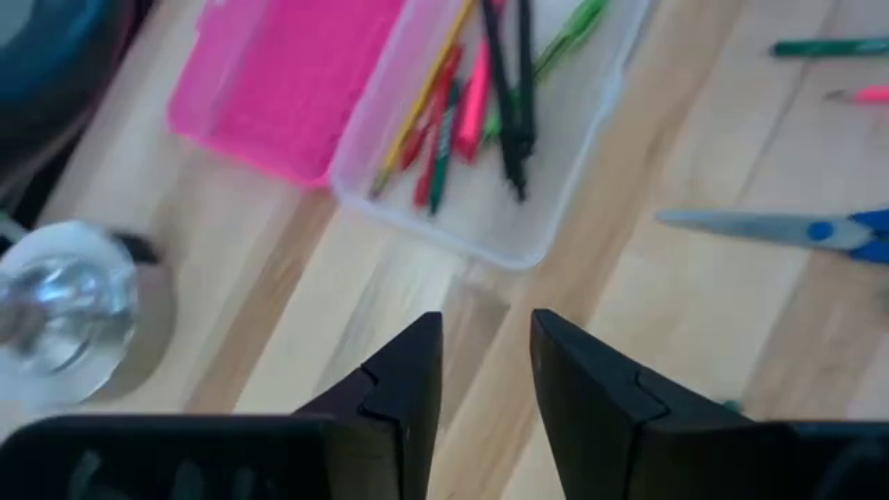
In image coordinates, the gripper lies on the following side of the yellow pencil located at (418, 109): right.
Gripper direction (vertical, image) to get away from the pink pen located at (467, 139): down.
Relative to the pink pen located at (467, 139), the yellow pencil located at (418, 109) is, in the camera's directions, 30 mm to the left, 23 mm up and 15 mm forward.
